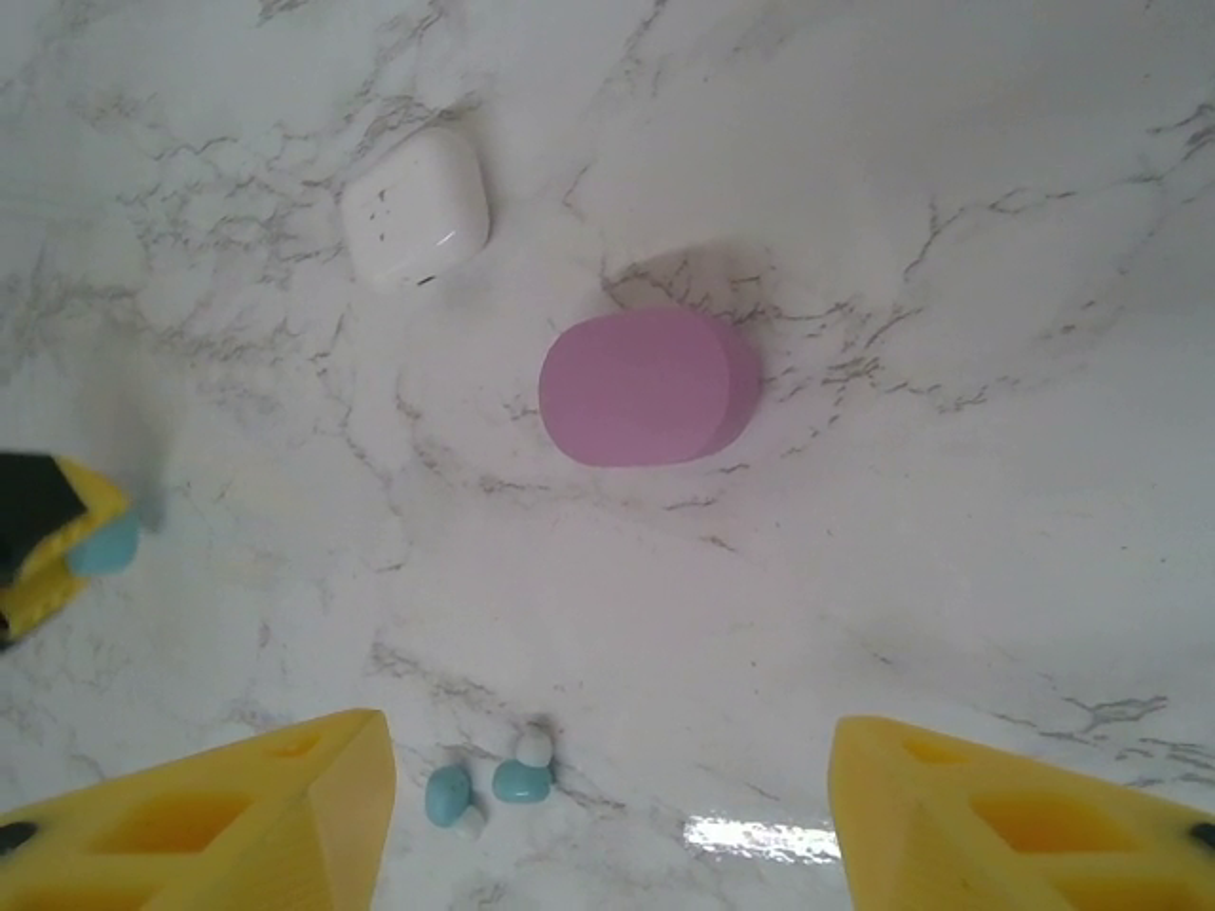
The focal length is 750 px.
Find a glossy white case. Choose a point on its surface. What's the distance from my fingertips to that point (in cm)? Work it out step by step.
Where the fingertips would meet: at (610, 745), depth ~ 9.3 cm
Glossy white case: at (414, 205), depth ~ 23.8 cm
Ahead = object depth - fingertip depth = 23.8 - 9.3 = 14.5 cm
Right of the fingertips ~ -6.2 cm
Down from the fingertips ~ -11.7 cm
Straight-line distance = sqrt(ahead**2 + right**2 + down**2) = sqrt(14.5**2 + (-6.2)**2 + (-11.7)**2) = 19.6 cm
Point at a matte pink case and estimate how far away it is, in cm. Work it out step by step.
Position in the image: (648, 390)
Edges: (540, 386), (760, 386)
Size in the image = 760 - 540 = 220 px
Actual size ~ 6.0 cm
Depth = focal length * actual size / size in the image = 750 * 6.0 / 220 = 20.5 cm
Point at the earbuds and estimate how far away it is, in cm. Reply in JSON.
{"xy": [526, 782], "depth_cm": 24.5}
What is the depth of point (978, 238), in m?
0.165
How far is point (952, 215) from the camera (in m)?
0.168
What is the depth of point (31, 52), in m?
0.448
